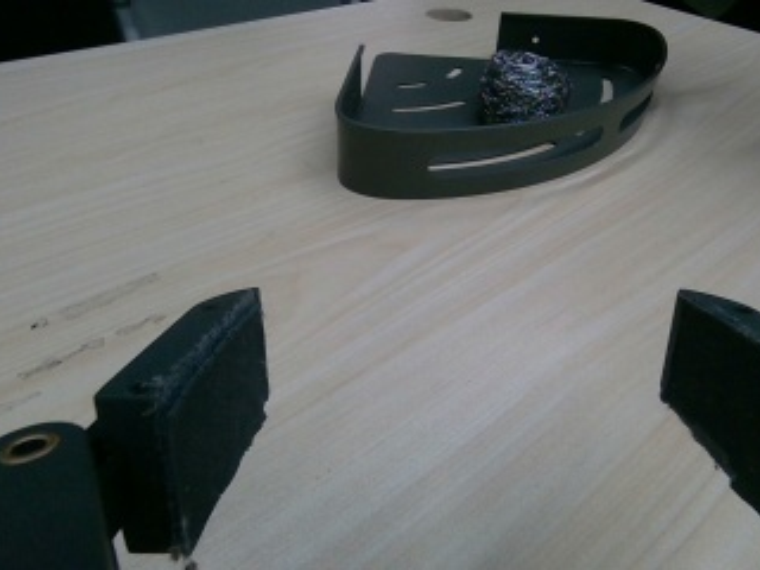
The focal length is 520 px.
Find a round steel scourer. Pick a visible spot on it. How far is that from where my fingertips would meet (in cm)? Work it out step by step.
Where the fingertips would meet: pixel (464, 319), depth ≈ 11.4 cm
Round steel scourer: pixel (523, 81), depth ≈ 32.9 cm
Forward = object depth - fingertip depth = 32.9 - 11.4 = 21.5 cm
Right of the fingertips ≈ 5.6 cm
Down from the fingertips ≈ -13.8 cm
Straight-line distance = sqrt(forward^2 + right^2 + down^2) = sqrt(21.5^2 + 5.6^2 + (-13.8)^2) = 26.2 cm
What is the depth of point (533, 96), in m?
0.327
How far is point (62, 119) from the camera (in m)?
0.334
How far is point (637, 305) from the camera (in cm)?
23.2
